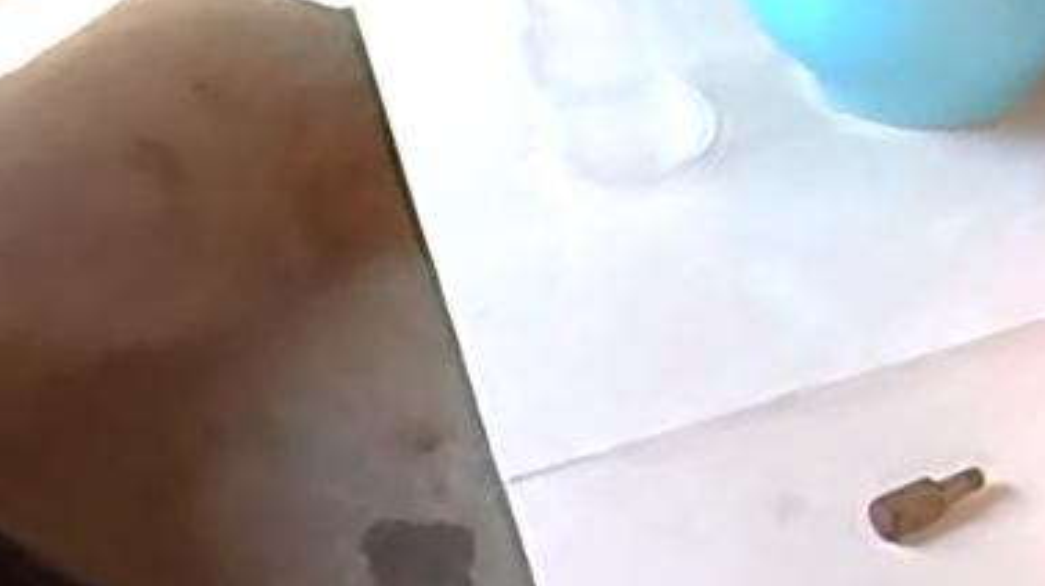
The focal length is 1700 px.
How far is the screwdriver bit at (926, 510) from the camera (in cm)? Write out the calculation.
Opposite edges: (871, 526), (986, 476)
Real size: about 3.0 cm
Apparent size = sqrt((986 - 871)^2 + (526 - 476)^2) = 125 px
Distance from the camera = focal length * real size / apparent size = 1700 * 3.0 / 125 = 40.8 cm
